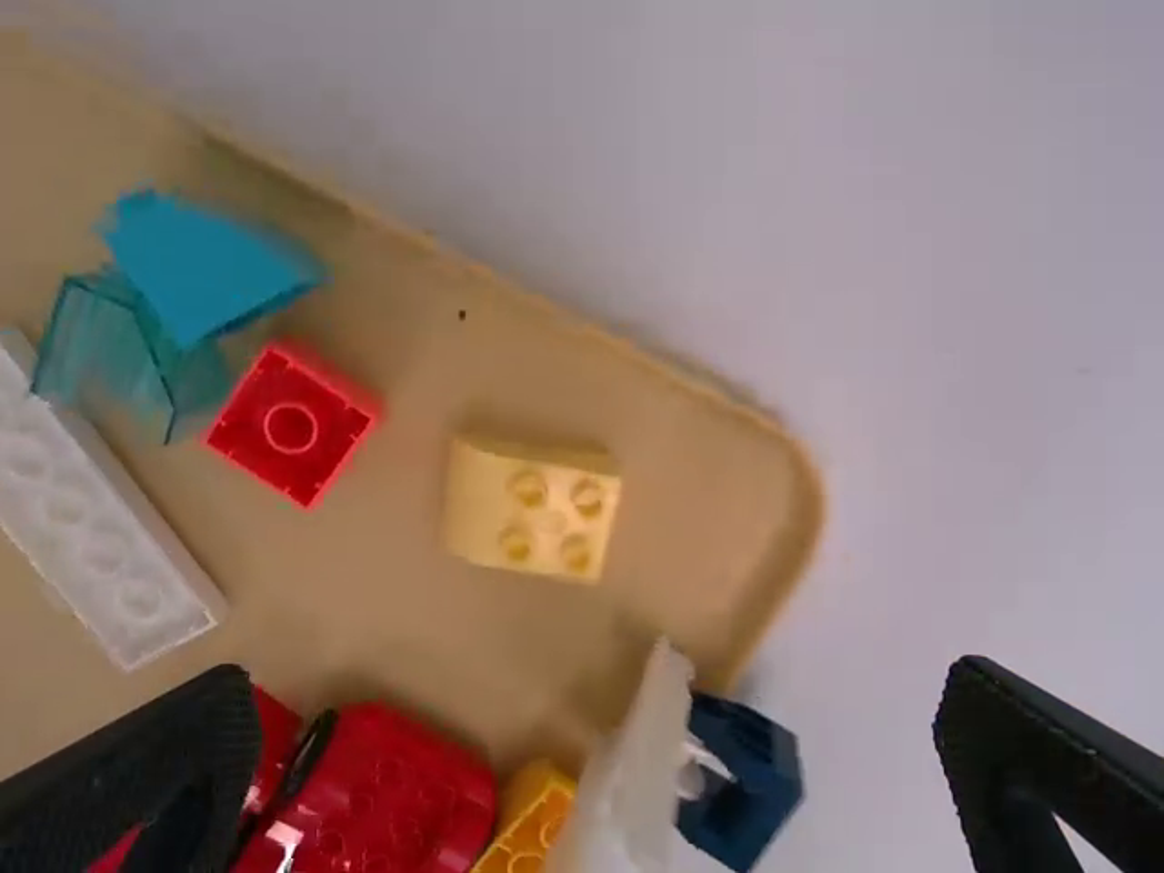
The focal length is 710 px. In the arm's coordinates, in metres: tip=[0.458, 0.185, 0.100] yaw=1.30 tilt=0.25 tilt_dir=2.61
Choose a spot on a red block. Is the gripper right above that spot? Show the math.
Red block: at (295, 424)
Going straight down, the gripper lands at: (575, 489)
Offset right in the image ≈ -0.073 m
Offset up in the image ≈ 0.021 m
Image right, in the arm's axes = (cos(yaw), sin(yaw)) = (cos(1.30), sin(1.30)) = (0.267, 0.964)
Image up, in the arm's axes = (-sin(yaw), cos(yaw)) = (-0.964, 0.267)
Move = offset right × image right + offset up × image up = -0.073 × (0.267, 0.964) + 0.021 × (-0.964, 0.267) = (-0.040, -0.065) m
Target = tip + move = (0.458, 0.185) + (-0.040, -0.065) = (0.418, 0.120) m
Distance to move = √((-0.040)² + (-0.065)²) = 0.076 m
Lined up (within 0.02 m)? 0.076 ≥ 0.02, so no
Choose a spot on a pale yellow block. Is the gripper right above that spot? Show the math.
Pale yellow block: at (531, 511)
Going straight down, the gripper lands at: (575, 489)
Offset right in the image ≈ -0.013 m
Offset up in the image ≈ -0.006 m
Image right, in the arm's axes = (cos(yaw), sin(yaw)) = (cos(1.30), sin(1.30)) = (0.267, 0.964)
Image up, in the arm's axes = (-sin(yaw), cos(yaw)) = (-0.964, 0.267)
Move = offset right × image right + offset up × image up = -0.013 × (0.267, 0.964) + (-0.006) × (-0.964, 0.267) = (0.002, -0.014) m
Target = tip + move = (0.458, 0.185) + (0.002, -0.014) = (0.460, 0.171) m
Distance to move = √(0.002² + (-0.014)²) = 0.014 m
Lined up (within 0.02 m)? 0.014 < 0.02, so yes
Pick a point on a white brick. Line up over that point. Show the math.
White brick: at (100, 528)
Going straight down, the gripper lands at: (575, 489)
Offset right in the image ≈ -0.133 m
Offset up in the image ≈ -0.009 m
Image right, in the arm's axes = (cos(yaw), sin(yaw)) = (cos(1.30), sin(1.30)) = (0.267, 0.964)
Image up, in the arm's axes = (-sin(yaw), cos(yaw)) = (-0.964, 0.267)
Move = offset right × image right + offset up × image up = -0.133 × (0.267, 0.964) + (-0.009) × (-0.964, 0.267) = (-0.027, -0.131) m
Target = tip + move = (0.458, 0.185) + (-0.027, -0.131) = (0.431, 0.054) m
Distance to move = √((-0.027)² + (-0.131)²) = 0.134 m
Lined up already (within 0.02 m)? 0.134 ≥ 0.02, so no
